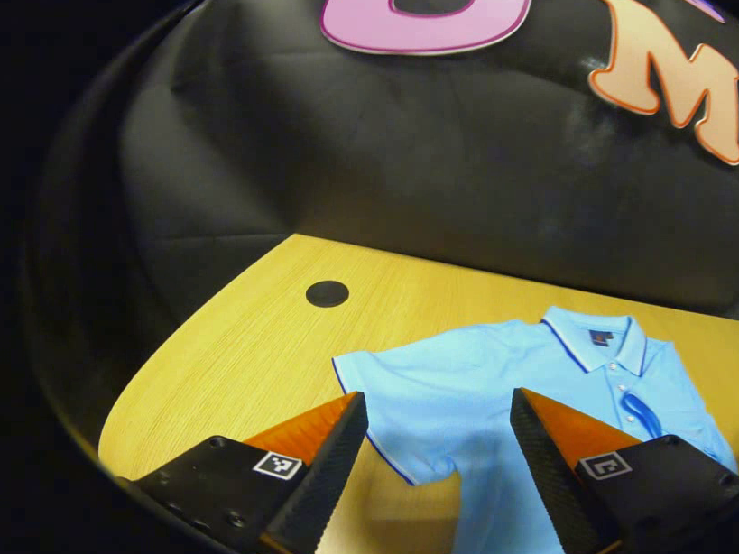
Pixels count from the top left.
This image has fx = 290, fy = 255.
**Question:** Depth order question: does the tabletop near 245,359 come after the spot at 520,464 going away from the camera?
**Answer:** Yes

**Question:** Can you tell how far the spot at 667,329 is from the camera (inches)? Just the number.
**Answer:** 9.7

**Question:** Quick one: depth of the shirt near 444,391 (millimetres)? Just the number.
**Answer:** 227

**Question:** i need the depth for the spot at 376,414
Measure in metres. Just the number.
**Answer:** 0.208

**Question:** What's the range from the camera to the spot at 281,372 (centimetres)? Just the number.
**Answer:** 24.3

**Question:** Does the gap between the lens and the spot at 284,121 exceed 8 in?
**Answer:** Yes

